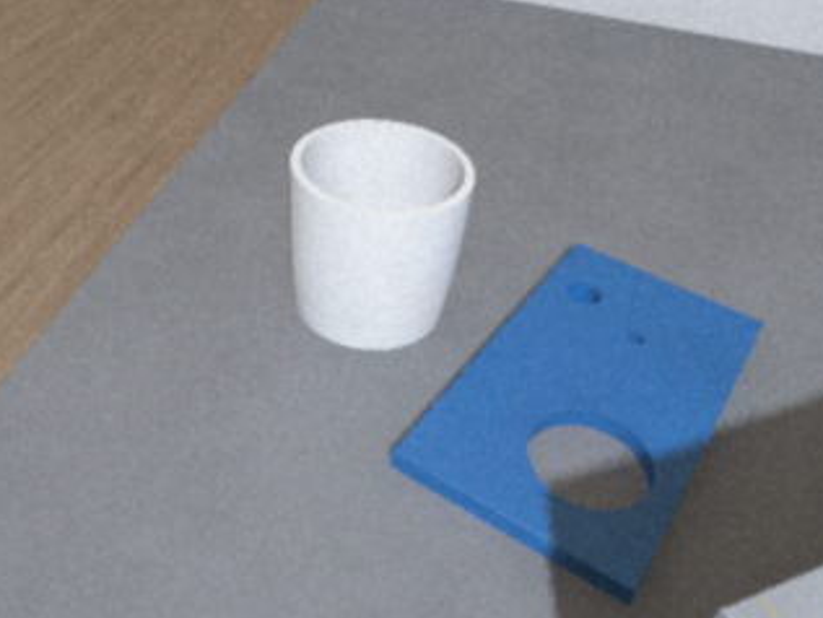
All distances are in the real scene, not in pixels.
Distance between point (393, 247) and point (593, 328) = 0.119 metres
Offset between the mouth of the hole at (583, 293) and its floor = 0.008 metres
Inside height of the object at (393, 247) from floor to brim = 0.073 metres
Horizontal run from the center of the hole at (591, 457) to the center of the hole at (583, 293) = 0.111 metres
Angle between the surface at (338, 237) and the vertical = 1 deg
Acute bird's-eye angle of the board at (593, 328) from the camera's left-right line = 58 deg
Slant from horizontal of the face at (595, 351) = 0 deg
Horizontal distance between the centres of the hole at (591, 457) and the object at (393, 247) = 0.139 metres
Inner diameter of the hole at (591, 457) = 0.053 metres
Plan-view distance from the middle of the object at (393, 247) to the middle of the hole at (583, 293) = 0.111 metres
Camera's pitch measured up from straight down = 50 deg
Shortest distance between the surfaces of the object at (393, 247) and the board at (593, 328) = 0.029 metres
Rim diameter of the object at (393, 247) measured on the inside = 0.075 metres
